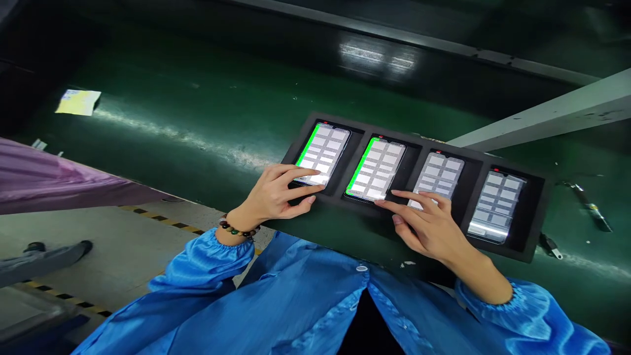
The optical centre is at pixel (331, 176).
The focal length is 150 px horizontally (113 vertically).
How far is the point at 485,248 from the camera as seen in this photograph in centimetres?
27.7

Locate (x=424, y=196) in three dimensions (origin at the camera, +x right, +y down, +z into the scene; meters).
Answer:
(0.142, 0.041, 0.235)

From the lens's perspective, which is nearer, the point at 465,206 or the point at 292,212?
the point at 292,212

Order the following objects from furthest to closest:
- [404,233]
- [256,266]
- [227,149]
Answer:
[256,266] > [227,149] > [404,233]

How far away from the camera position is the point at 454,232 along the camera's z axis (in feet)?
0.721

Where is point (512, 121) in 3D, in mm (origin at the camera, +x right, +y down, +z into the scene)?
(254, -101, 214)

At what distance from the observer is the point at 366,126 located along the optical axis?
1.005ft

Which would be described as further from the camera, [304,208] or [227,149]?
[227,149]

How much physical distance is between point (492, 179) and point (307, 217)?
0.368 m

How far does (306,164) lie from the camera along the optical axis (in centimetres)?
30.2

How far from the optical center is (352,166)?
28.9 centimetres

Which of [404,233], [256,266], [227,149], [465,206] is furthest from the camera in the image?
[256,266]

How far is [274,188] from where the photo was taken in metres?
0.236

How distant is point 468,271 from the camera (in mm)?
210

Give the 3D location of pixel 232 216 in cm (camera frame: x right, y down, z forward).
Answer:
(-17.3, 9.3, 26.7)

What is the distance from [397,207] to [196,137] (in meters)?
0.481

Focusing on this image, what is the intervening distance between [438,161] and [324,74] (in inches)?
15.69

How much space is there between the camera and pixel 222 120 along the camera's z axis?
14.86 inches

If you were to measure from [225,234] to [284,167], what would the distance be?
17.9cm

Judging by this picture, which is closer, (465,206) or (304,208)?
(304,208)

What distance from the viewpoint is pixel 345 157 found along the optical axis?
0.310 meters

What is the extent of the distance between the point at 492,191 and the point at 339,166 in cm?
29.6

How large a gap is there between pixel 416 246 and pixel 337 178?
0.192m
